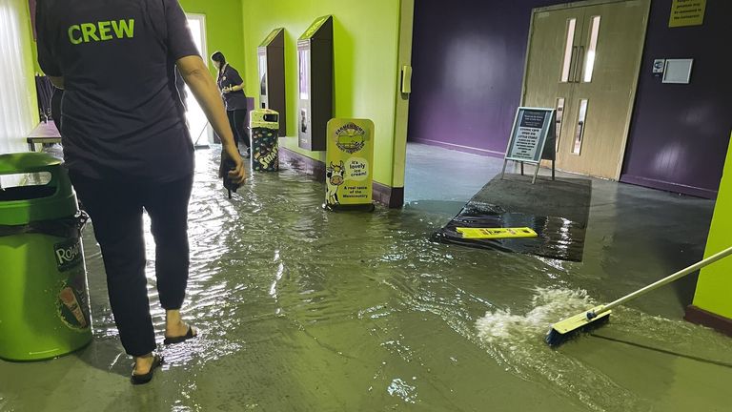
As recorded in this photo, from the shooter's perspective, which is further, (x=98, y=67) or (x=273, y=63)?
(x=273, y=63)

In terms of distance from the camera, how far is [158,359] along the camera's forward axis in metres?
1.83

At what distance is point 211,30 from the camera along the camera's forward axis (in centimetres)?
785

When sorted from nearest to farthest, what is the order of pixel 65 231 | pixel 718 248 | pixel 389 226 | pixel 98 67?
pixel 98 67 → pixel 65 231 → pixel 718 248 → pixel 389 226

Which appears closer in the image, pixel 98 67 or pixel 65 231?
pixel 98 67

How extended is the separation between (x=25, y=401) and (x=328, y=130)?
109 inches

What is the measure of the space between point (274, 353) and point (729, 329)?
2.06 m

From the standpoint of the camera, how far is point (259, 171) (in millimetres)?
5660

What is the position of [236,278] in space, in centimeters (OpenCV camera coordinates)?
(-73, 41, 264)

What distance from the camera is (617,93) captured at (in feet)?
18.4

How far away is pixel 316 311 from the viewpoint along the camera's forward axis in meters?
2.30

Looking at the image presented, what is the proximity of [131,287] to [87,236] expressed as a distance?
6.58 ft

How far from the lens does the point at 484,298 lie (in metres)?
2.49

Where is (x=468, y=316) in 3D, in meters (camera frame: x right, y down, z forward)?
(0.50, 0.54, 2.30)

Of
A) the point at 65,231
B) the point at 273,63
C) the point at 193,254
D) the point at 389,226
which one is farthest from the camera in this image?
the point at 273,63

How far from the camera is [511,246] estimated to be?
3.26m

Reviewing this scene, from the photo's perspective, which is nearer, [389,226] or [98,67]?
[98,67]

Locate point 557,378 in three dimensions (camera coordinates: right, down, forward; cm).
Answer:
(75, 67, 183)

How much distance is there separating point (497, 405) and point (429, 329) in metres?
0.54

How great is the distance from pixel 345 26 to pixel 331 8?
1.32 feet

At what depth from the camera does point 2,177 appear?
362 cm

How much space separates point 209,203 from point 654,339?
3414 millimetres

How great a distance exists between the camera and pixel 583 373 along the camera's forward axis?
186 centimetres
